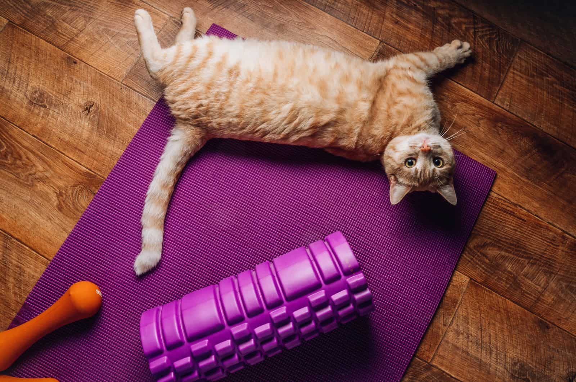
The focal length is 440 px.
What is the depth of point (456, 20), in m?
0.818
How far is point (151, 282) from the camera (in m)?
0.752
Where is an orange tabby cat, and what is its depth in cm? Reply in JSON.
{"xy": [295, 110], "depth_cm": 68.1}
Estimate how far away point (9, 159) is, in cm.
77.3
